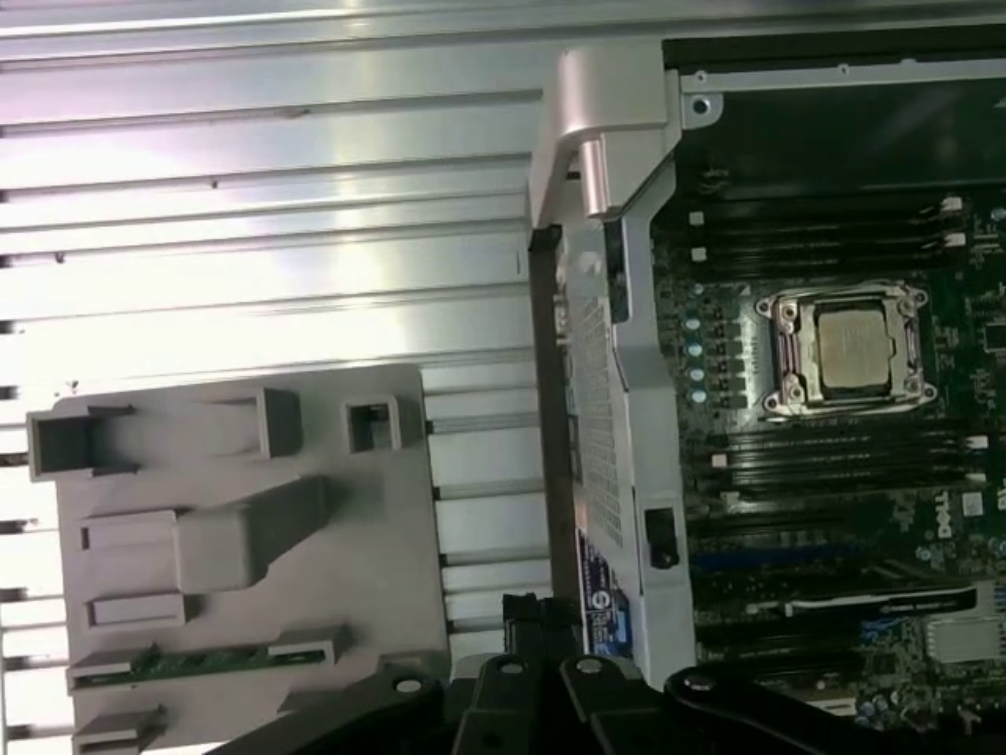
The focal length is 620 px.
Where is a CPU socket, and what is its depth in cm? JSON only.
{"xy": [846, 338], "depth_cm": 35.4}
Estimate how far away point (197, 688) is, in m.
0.35
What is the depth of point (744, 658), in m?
0.35
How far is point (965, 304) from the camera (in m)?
0.36
